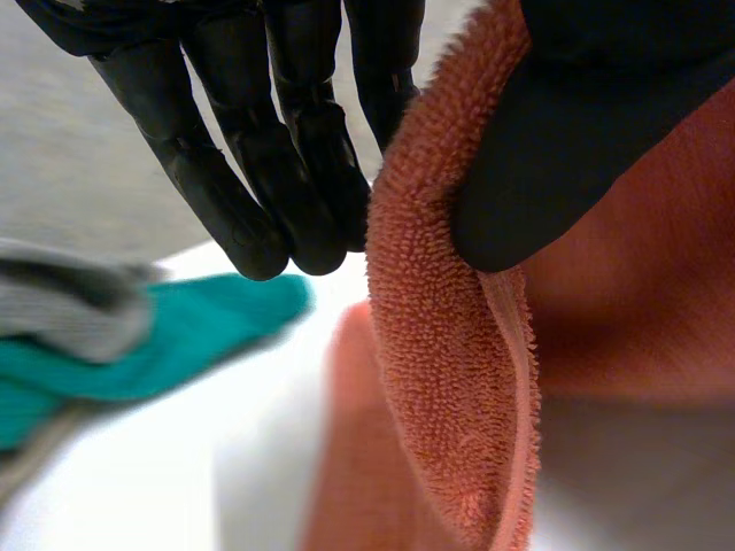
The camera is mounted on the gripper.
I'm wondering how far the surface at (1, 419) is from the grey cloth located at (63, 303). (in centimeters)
approx. 6.4 centimeters
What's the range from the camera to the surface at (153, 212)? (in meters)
approx. 0.562 meters
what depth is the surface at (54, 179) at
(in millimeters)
approx. 510 millimeters
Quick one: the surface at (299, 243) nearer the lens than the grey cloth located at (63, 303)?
yep
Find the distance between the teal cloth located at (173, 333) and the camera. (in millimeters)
approx. 307 millimeters
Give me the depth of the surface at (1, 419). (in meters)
approx. 0.227 meters
